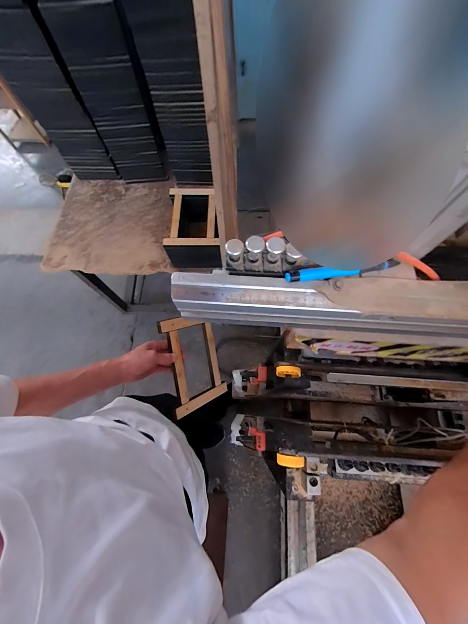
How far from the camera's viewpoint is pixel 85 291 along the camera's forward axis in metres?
1.92

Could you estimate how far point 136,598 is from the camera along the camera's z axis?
158 mm

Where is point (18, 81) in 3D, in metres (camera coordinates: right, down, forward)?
(-0.740, -0.792, 0.847)

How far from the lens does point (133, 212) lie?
109.4 cm

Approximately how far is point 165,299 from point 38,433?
150.6 cm

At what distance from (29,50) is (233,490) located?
193.5 centimetres

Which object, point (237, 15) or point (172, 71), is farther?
point (237, 15)

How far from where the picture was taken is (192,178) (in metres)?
1.12

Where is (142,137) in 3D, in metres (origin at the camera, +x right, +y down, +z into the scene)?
(-0.362, -0.690, 0.973)

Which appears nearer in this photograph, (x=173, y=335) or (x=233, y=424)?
(x=173, y=335)

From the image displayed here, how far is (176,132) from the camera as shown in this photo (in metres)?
0.93

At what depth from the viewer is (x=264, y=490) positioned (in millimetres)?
1276

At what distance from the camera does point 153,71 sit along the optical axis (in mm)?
774

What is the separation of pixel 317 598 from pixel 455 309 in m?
0.28

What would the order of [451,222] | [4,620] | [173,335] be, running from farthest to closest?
1. [173,335]
2. [451,222]
3. [4,620]

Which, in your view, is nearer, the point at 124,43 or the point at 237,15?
the point at 124,43

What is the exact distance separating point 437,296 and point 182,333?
141.4cm

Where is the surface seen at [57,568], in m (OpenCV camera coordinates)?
(-0.103, 0.149, 0.143)

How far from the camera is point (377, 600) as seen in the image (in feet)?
0.59

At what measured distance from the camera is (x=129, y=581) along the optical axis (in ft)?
0.54

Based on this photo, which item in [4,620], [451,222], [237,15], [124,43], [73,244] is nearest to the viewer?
[4,620]

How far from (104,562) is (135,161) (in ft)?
4.21

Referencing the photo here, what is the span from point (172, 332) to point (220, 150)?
1.331ft
